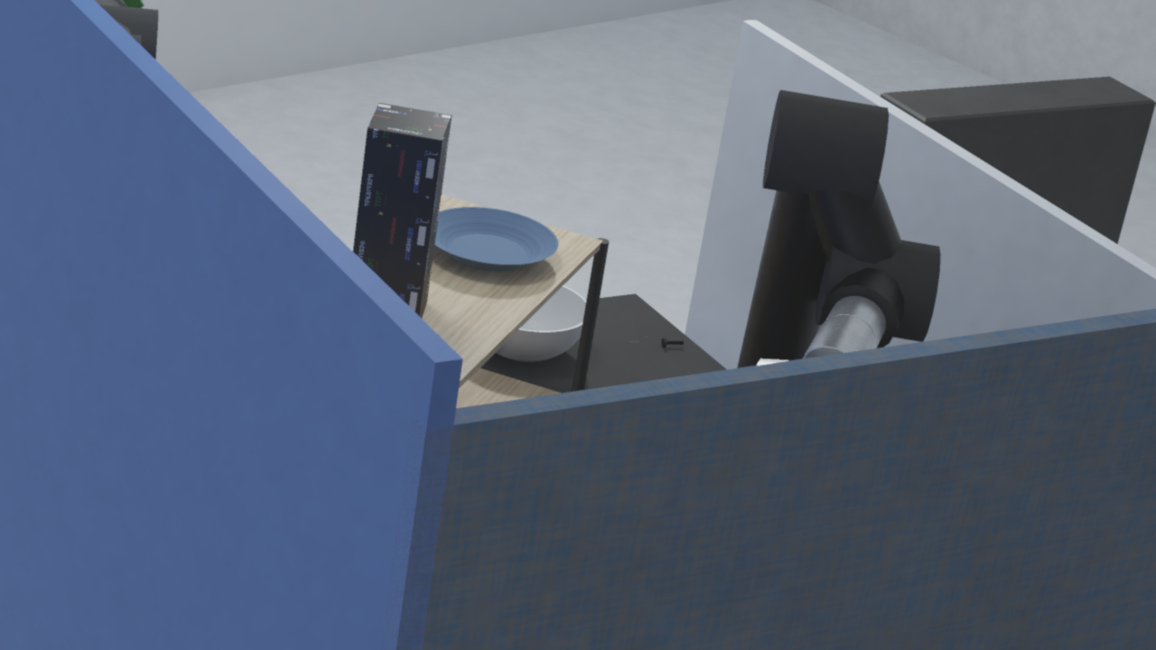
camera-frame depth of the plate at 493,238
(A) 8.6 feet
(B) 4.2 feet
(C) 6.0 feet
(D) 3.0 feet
(A) 8.6 feet
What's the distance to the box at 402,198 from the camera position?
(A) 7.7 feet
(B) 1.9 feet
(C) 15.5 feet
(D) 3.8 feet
(A) 7.7 feet
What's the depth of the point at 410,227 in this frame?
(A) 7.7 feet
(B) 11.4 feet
(A) 7.7 feet
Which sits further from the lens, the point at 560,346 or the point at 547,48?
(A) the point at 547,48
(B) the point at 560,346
(A) the point at 547,48
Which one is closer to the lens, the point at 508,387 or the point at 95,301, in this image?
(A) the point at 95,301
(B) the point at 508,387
(A) the point at 95,301
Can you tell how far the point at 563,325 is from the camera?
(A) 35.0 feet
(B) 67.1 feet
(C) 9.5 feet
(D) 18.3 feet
(C) 9.5 feet
